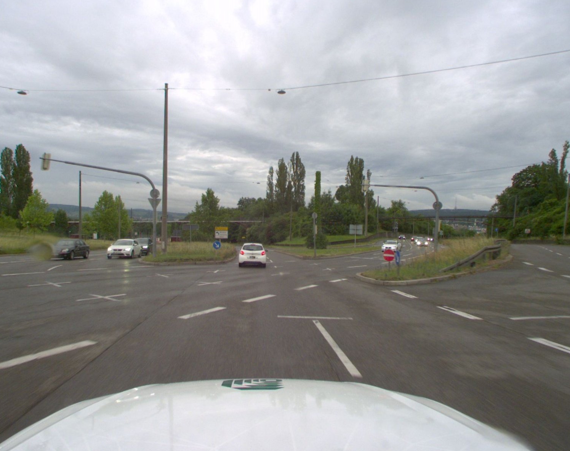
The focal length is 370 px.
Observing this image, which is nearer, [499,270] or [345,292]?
[345,292]

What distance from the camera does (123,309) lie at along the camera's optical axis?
780 cm

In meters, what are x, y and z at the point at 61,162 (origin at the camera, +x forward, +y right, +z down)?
(20.36, -13.08, -3.64)

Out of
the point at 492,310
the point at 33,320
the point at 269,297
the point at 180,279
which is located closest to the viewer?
the point at 33,320

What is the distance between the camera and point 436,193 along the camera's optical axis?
2672 cm

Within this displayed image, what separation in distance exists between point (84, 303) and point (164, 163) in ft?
60.7

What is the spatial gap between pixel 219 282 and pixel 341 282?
15.5 feet

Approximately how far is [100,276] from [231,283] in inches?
206

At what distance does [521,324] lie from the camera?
733 centimetres

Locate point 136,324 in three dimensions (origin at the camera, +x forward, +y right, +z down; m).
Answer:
(6.51, -2.77, 1.80)

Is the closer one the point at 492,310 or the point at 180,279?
the point at 492,310

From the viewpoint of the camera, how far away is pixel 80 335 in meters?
5.50

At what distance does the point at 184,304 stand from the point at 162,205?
18101 mm

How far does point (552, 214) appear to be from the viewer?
273 feet

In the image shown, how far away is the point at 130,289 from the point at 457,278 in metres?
11.9

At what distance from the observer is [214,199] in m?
65.1

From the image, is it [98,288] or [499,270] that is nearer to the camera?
[98,288]

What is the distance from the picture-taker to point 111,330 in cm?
595

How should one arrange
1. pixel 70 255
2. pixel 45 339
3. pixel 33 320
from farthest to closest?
pixel 70 255, pixel 33 320, pixel 45 339

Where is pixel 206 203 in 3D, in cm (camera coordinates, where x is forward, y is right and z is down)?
(6509, -1441, -388)

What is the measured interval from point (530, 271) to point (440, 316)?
1109 cm

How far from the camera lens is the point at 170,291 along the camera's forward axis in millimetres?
11051

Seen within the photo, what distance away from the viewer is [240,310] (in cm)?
816
